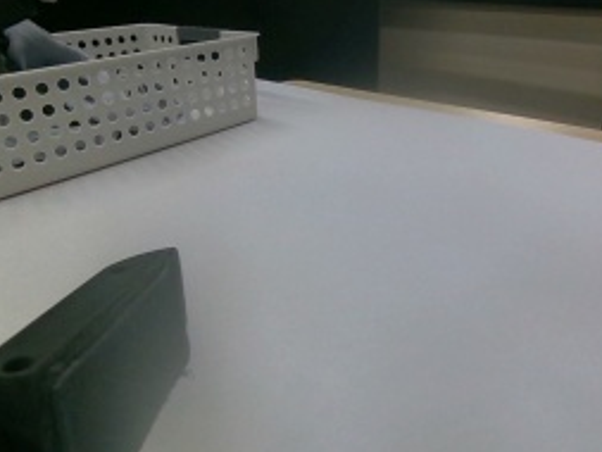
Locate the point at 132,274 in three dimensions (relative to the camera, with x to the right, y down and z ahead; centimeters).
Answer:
(-2.4, 0.7, 8.1)

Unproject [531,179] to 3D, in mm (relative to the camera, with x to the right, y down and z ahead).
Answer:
(167, -34, 354)

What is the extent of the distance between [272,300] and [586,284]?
0.157m

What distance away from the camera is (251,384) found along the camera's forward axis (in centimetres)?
21.0

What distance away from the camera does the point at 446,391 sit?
19.3cm

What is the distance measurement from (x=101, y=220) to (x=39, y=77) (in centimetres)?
11.8

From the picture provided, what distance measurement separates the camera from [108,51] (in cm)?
62.1

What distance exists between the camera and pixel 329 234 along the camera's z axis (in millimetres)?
312

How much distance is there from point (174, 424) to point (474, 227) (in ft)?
0.645

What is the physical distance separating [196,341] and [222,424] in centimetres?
5.2

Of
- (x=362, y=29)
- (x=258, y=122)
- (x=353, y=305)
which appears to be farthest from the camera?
(x=362, y=29)

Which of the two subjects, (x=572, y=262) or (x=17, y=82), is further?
(x=17, y=82)

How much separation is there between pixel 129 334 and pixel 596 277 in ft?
0.798

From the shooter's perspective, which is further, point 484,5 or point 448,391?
point 484,5

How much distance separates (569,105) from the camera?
1.405 meters

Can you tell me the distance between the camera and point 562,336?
210 millimetres

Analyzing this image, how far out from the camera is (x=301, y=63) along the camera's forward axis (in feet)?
4.226

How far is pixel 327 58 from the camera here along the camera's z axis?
4.399 ft

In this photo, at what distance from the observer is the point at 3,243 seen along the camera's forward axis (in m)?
0.343

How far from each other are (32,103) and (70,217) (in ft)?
0.303

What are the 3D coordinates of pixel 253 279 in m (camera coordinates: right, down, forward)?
(-0.024, 0.028, 0.277)

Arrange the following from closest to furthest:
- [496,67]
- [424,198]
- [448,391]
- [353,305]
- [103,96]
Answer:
[448,391], [353,305], [424,198], [103,96], [496,67]

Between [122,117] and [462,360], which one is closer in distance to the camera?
[462,360]
